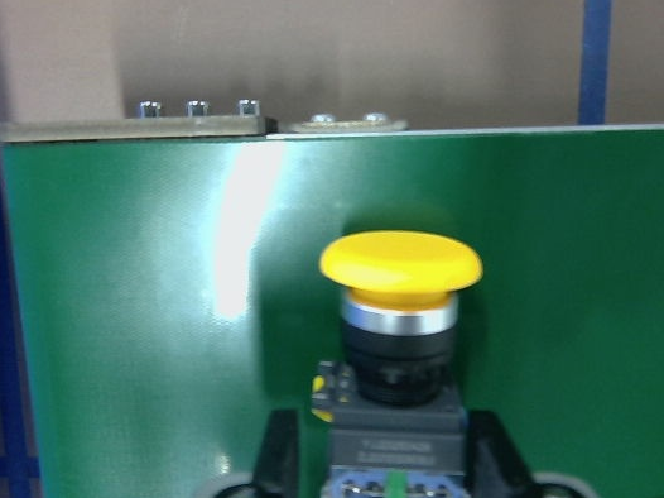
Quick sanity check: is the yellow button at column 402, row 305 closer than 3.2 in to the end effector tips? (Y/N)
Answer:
Y.
